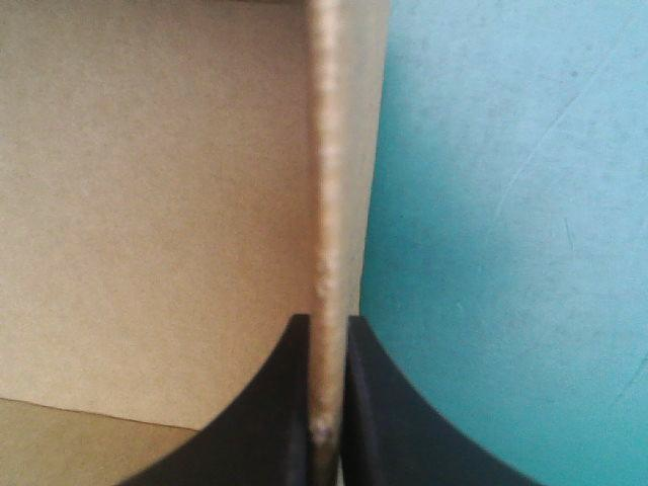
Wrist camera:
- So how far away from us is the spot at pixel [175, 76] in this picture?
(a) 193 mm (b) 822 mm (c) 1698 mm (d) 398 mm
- (a)
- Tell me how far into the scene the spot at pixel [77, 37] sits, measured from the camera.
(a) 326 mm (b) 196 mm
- (b)
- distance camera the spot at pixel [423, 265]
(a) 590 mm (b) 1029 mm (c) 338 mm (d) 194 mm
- (d)
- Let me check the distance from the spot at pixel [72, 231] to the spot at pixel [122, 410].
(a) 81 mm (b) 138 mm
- (a)
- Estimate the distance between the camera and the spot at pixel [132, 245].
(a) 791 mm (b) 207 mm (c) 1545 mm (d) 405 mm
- (b)
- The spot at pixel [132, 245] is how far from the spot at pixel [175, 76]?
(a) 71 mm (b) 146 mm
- (a)
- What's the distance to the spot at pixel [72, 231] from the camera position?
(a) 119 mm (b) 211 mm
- (b)
